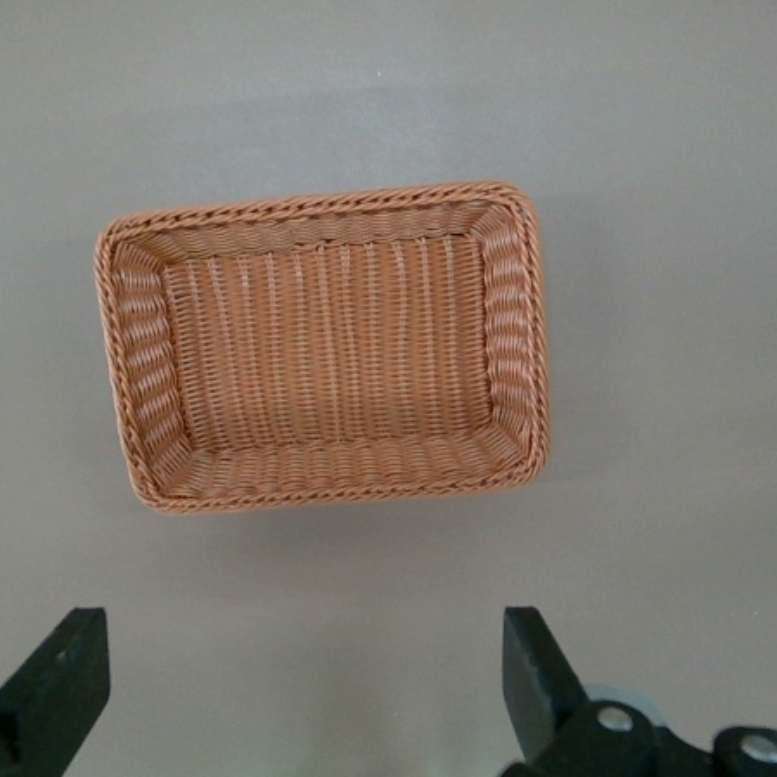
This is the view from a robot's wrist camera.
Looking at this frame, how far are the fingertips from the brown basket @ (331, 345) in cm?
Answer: 42.6 centimetres
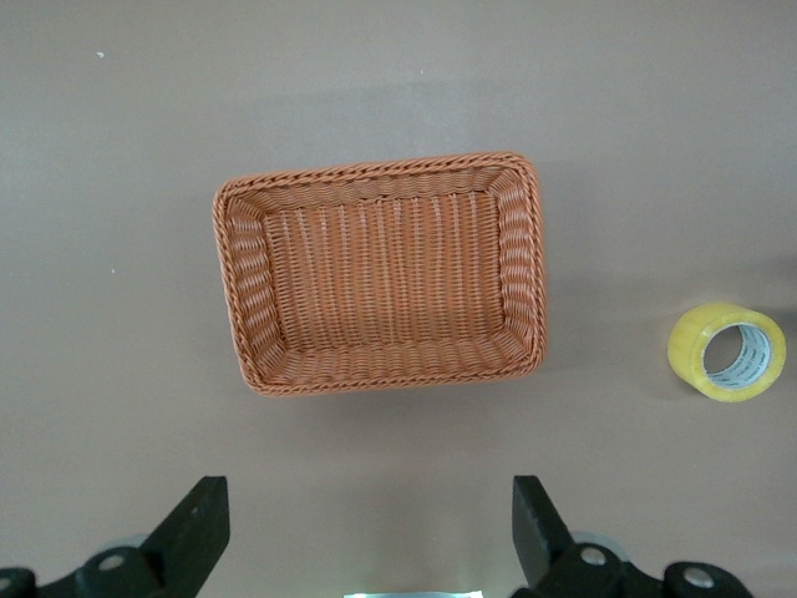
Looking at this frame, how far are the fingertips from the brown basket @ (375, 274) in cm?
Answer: 42.1 centimetres
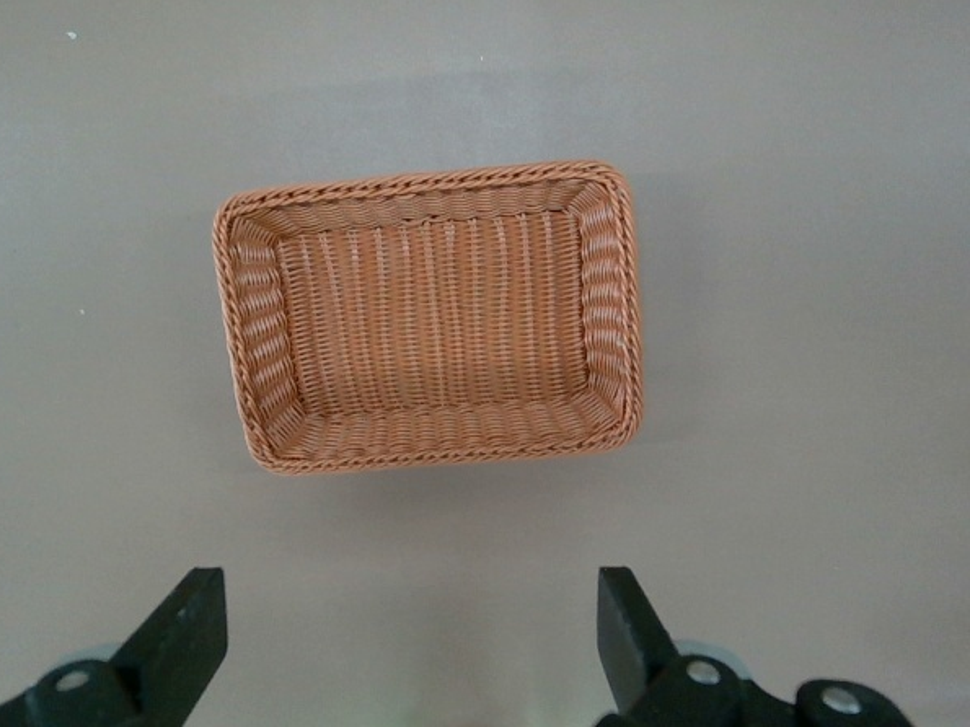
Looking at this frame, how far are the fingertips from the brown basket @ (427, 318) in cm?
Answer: 42.5 centimetres
